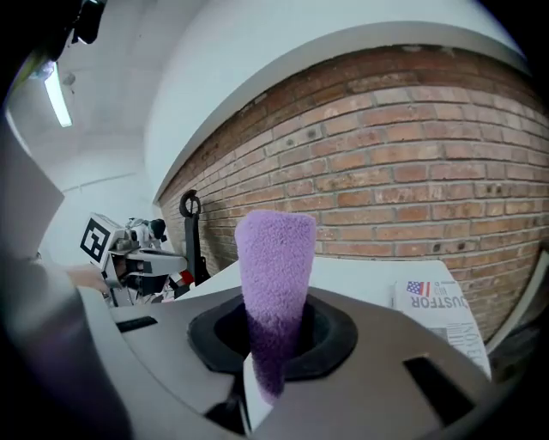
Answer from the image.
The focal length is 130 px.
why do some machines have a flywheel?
a flywheel stores rotational energy and helps keep the machine's speed steady.
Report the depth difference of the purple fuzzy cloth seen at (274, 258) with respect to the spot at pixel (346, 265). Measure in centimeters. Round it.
-34
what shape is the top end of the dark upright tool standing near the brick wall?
a round ring
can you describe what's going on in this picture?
a fisheye camera on a gripper looks out over a white table, with a fuzzy purple piece of fabric right in front of it. a curved-looking brick wall runs along the back and right, and there's some equipment with a black and white marker on the left. a printed paper or packet with a small flag on it lies on the right side of the table.
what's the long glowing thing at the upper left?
it's a tube light on the ceiling.
